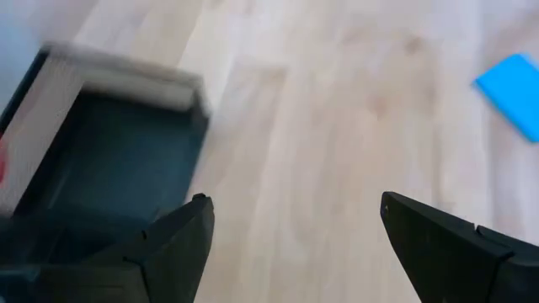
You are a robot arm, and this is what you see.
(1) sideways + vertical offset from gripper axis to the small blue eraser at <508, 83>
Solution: Right 0.207 meters, up 0.032 meters.
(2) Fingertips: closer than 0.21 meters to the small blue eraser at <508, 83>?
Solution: No.
